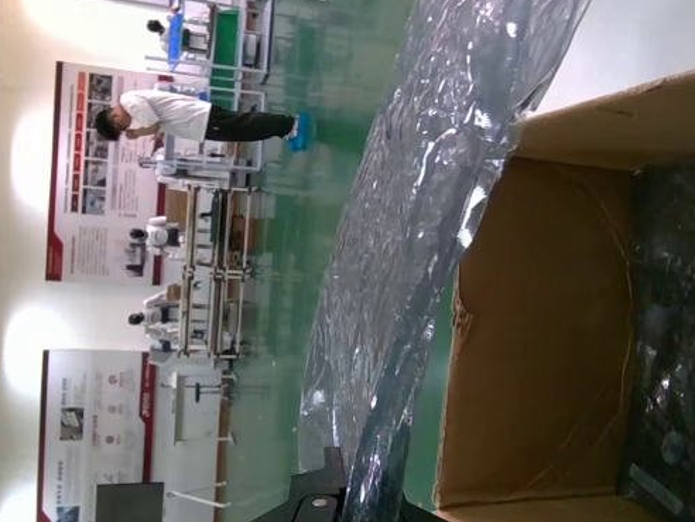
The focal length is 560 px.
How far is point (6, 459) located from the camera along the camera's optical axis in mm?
5902

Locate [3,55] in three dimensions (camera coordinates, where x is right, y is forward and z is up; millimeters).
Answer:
(-3653, 5664, 2179)

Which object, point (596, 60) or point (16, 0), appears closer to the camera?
point (596, 60)

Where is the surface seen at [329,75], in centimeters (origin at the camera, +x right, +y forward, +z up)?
(-12.0, 371.3, 124.0)

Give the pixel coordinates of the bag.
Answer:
(452,208)

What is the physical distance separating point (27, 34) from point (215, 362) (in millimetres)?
4069

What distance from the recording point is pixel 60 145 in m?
5.83

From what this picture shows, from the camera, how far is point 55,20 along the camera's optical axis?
225.54 inches

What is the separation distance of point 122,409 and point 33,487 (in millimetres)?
1315

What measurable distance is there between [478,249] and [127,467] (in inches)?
264.89

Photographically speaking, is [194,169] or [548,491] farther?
[194,169]

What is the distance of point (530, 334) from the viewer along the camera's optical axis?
36.8 centimetres

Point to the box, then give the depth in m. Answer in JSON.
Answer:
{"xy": [548, 350], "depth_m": 0.373}

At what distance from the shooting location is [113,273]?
6097 mm

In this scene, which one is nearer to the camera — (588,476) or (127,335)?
(588,476)

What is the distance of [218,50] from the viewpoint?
551.6cm

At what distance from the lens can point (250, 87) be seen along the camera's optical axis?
223.04 inches

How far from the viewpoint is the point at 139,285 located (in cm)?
614.4

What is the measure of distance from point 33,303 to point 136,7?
135.33 inches
